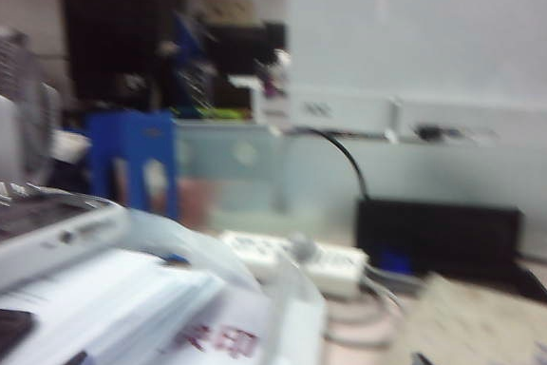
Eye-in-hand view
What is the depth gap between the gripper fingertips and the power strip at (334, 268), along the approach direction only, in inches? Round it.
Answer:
13
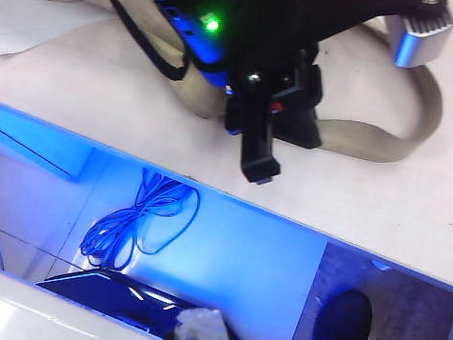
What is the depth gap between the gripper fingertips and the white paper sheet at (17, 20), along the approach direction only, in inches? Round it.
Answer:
13
